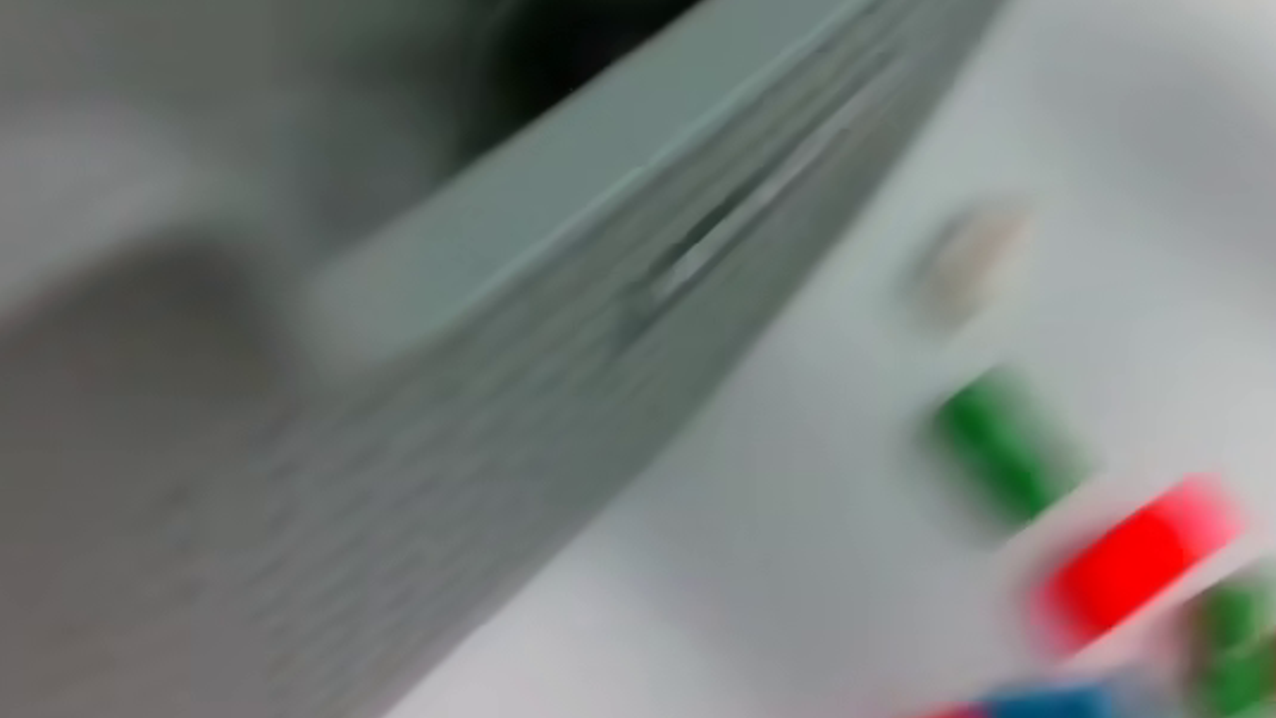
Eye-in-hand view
1. The grey basket at (265, 471) sits toward which compass direction, west or east, if this photo was taken with the camera level and looking north?
West.
2. If the grey basket at (265, 471) were pushed to the left in the image, would it end up nearer the photo's centre?
No.
